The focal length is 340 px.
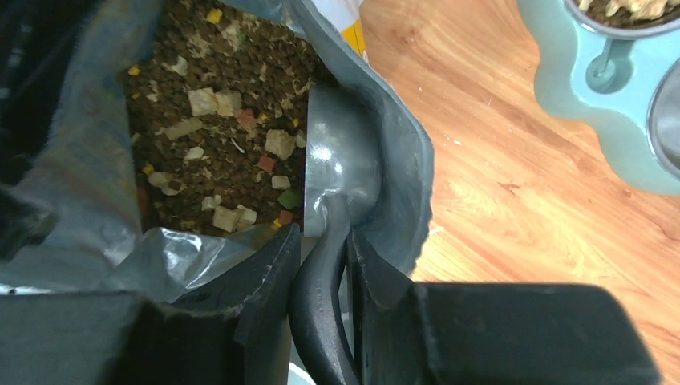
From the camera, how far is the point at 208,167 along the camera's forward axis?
0.279 metres

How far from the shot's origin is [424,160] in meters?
0.141

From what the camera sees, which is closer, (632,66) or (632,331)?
(632,331)

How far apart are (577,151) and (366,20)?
0.258 meters

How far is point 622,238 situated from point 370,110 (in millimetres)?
352

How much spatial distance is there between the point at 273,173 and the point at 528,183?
0.270 meters

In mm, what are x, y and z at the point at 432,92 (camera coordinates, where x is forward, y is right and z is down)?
(366, 103, -104)

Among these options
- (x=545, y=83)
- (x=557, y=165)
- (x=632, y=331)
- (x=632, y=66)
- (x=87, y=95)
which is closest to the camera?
(x=632, y=331)

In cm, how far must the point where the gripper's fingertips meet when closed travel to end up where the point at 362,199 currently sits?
2.9

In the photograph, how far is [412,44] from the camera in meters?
0.359

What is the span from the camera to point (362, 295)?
0.076m

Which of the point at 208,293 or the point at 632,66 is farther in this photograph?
the point at 632,66

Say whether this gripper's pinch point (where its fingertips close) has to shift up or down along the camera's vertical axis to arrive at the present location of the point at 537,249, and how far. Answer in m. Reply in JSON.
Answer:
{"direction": "down", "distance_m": 0.048}

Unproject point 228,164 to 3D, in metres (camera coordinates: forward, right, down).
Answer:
(0.280, -0.088, -0.021)

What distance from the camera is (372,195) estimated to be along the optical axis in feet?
0.556

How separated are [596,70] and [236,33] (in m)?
0.297

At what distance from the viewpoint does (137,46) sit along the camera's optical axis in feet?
0.747

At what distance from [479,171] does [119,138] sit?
337mm

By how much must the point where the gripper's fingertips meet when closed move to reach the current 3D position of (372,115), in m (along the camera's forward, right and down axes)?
(0.024, 0.024, -0.056)

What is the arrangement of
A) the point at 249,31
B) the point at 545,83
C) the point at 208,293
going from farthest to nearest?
the point at 545,83 → the point at 249,31 → the point at 208,293

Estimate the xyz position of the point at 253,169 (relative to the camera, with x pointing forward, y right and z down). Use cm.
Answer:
(28.3, -6.8, -1.7)

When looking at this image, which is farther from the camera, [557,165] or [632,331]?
[557,165]

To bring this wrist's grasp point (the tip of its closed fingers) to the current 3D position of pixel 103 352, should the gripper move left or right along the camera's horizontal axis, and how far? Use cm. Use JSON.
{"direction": "left", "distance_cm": 1.6}

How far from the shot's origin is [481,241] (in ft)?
1.282

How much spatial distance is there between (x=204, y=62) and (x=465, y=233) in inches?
12.49

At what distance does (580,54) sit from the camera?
0.286 meters

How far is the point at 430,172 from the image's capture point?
0.469 feet
